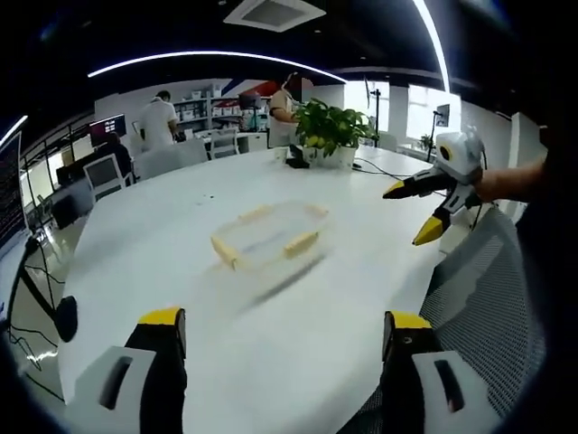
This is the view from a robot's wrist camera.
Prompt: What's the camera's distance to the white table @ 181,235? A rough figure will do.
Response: I'd estimate 37 cm.

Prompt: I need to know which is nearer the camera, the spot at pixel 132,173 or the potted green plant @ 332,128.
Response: It's the potted green plant @ 332,128.

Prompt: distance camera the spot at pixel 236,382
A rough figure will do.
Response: Roughly 14 cm.

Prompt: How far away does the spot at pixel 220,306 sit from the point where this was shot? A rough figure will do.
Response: 23 cm.

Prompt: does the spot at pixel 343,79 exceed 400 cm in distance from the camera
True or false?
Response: true

